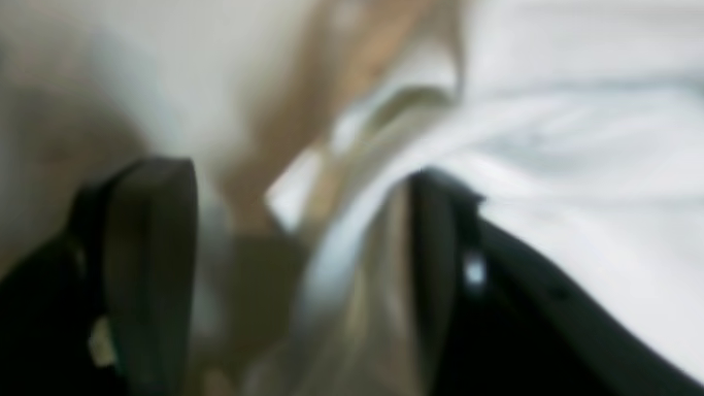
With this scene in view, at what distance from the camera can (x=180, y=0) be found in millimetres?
178

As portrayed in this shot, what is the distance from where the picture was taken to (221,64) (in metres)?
0.177

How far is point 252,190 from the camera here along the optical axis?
0.539 ft

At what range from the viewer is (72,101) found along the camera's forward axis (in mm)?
171

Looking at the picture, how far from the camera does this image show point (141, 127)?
16.8 cm

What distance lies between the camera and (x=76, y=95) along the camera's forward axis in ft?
0.560

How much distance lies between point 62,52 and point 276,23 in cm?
6.8

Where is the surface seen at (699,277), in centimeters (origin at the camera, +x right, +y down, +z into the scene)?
(8.2, 2.0, 14.3)

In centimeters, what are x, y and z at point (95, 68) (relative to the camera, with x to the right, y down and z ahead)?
(-7.9, -4.0, 17.0)

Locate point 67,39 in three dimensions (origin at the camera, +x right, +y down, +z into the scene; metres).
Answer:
(-0.090, -0.050, 0.174)

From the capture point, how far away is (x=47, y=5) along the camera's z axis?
179 mm

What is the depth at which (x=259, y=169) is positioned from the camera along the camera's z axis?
0.165 meters

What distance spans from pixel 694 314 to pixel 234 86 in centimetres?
13.8

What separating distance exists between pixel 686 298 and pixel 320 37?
11.8 centimetres

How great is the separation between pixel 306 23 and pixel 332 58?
0.013 meters

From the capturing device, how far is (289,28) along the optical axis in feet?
0.569
